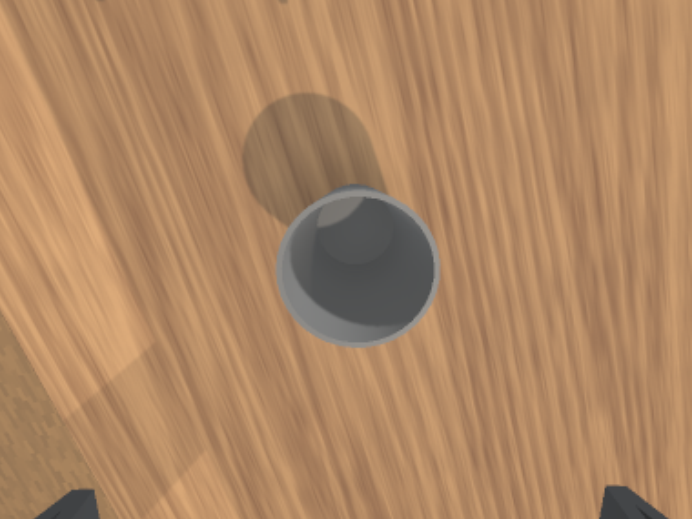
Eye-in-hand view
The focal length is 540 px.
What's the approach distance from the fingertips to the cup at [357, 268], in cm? Approximately 28.1 cm.
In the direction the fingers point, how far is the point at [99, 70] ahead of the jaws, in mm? It's 287 mm.
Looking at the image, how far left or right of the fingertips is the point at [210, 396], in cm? I'd say 11.2 cm left.
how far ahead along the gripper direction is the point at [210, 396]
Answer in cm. Looks like 29.4 cm.
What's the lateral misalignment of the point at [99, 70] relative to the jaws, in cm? Roughly 15.6 cm left.
